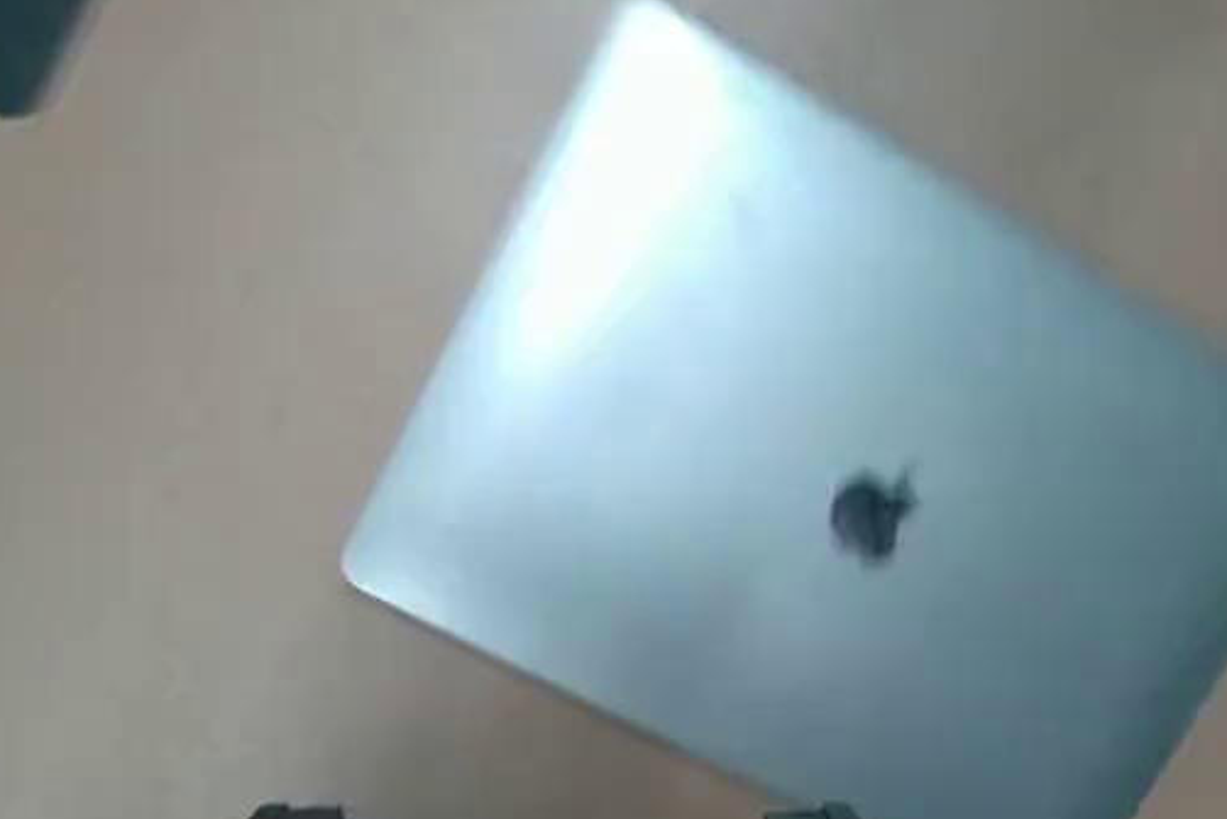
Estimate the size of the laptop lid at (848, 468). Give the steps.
Physical size ≈ 30.6 cm
Edges: (482, 282), (1225, 660)
Size in the image = √((1225 − 482)² + (660 − 282)²) = 834 px
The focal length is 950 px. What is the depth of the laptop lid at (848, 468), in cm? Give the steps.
Distance = focal length × physical size / size in the image = 950 × 30.6 / 834 = 34.9 cm
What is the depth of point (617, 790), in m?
0.355
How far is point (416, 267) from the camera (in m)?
0.322
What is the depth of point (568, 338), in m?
0.317
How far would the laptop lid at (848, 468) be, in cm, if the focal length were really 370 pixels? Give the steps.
Distance = focal length × physical size / size in the image = 370 × 30.6 / 834 = 13.6 cm
